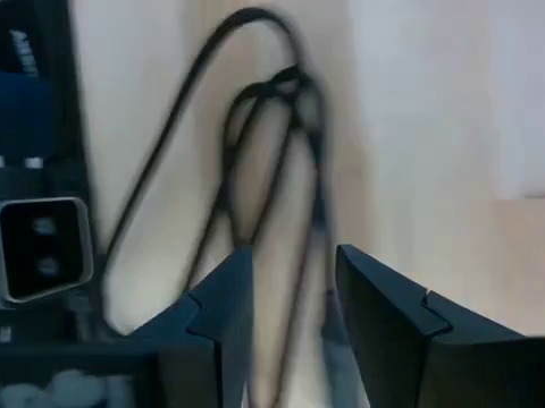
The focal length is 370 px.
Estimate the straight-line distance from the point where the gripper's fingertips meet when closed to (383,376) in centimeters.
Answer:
3.8

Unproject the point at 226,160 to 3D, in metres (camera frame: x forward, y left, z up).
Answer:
(0.165, 0.020, 0.019)

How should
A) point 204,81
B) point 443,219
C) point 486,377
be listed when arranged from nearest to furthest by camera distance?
1. point 486,377
2. point 443,219
3. point 204,81

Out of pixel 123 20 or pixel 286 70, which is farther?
pixel 123 20

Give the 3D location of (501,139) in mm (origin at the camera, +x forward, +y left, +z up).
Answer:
(136, -84, 24)

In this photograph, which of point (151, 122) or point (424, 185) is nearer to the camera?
point (424, 185)

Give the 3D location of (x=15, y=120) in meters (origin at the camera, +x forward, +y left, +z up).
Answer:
(0.173, 0.122, 0.040)

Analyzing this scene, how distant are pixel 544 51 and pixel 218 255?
148 mm

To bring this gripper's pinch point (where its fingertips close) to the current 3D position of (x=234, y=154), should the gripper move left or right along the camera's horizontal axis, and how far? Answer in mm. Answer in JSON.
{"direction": "left", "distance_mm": 26}

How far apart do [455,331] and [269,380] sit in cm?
12.0

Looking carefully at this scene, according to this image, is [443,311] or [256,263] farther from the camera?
[256,263]

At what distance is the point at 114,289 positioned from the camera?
18.5 centimetres

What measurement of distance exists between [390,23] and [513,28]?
0.04 meters

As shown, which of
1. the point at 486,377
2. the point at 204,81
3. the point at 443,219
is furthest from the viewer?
the point at 204,81

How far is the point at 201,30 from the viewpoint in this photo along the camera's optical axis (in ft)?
0.54

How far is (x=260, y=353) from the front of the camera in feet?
0.53

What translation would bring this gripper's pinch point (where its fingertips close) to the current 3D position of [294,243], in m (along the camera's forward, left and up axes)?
(0.047, 0.000, 0.002)

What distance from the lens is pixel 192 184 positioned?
17.1 centimetres

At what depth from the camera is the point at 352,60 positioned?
14.9 centimetres

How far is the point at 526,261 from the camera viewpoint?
13.6cm

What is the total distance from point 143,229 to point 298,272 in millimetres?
78

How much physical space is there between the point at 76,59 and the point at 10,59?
0.108 feet

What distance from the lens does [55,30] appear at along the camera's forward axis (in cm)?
17.8

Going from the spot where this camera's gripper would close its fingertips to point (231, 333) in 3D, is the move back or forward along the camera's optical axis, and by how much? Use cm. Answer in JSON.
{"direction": "back", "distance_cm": 4.6}

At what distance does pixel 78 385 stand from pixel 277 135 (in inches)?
5.20

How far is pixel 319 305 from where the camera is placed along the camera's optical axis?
0.507ft

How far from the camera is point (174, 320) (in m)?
0.06
